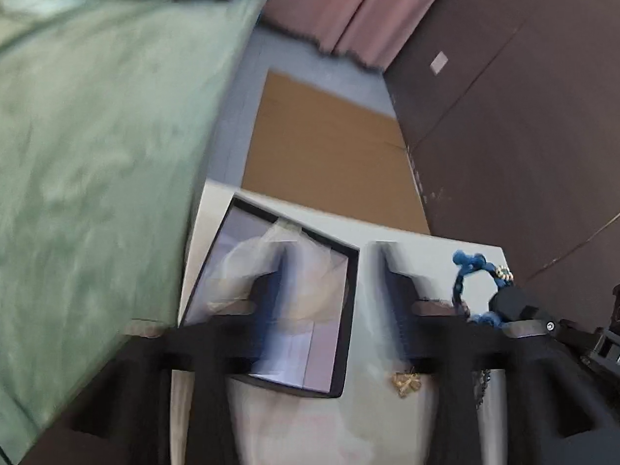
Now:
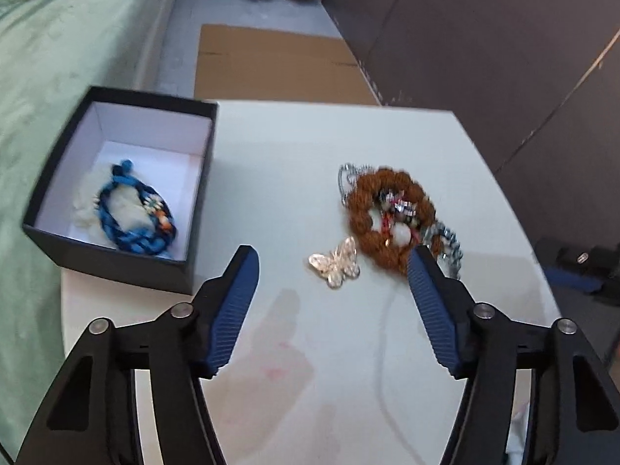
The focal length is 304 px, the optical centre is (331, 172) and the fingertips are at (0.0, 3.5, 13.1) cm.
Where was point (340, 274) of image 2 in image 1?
[408, 387]
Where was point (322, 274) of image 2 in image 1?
[397, 386]
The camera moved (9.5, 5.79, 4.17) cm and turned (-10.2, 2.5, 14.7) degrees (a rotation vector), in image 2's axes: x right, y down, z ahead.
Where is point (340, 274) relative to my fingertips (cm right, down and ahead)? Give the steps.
Match in image 1: (408, 387)
Lens distortion: too large to triangulate
Estimated depth ≈ 21.0 cm
Right of the camera ≈ 0.7 cm
Down from the camera ≈ 7.4 cm
From the fingertips = (right, down, depth) − fingertips = (0.7, 7.4, 21.0) − (0.0, 3.5, 13.1) = (0.7, 3.9, 7.9) cm
Between the fingers? no
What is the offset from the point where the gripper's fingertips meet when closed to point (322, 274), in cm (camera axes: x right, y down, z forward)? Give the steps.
Match in image 1: (397, 386)
Lens distortion: too large to triangulate
Estimated depth ≈ 20.6 cm
Right of the camera ≈ -0.6 cm
Down from the camera ≈ 7.2 cm
From the fingertips = (right, down, depth) − fingertips = (-0.6, 7.2, 20.6) − (0.0, 3.5, 13.1) = (-0.6, 3.7, 7.5) cm
Between the fingers? no
